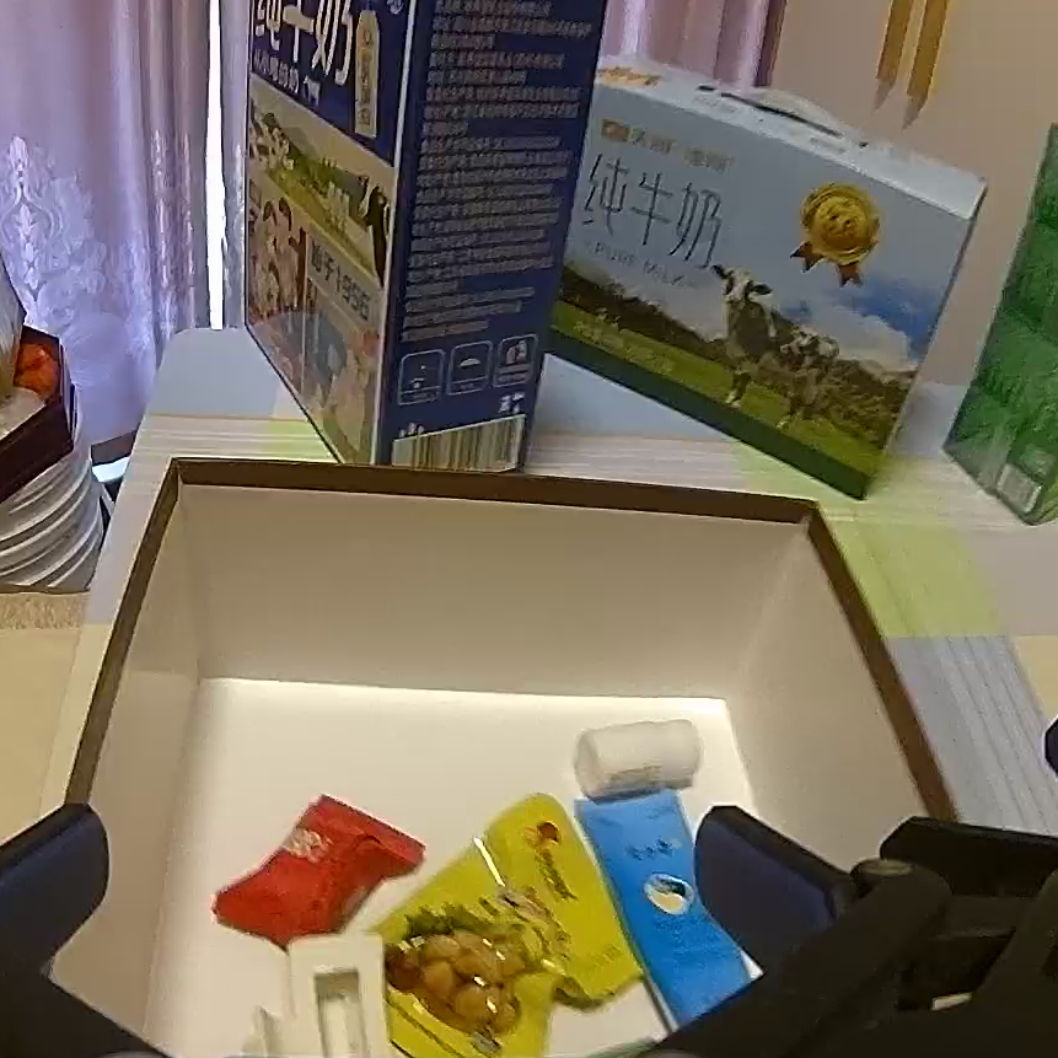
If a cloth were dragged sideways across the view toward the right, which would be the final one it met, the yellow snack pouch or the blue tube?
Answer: The blue tube
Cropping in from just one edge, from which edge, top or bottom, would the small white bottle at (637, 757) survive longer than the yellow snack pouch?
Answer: Bottom
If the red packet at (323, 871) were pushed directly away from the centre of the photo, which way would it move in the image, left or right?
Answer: Left
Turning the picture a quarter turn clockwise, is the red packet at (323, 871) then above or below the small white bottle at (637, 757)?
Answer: Above
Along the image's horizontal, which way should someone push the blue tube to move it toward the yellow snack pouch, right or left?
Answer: Left
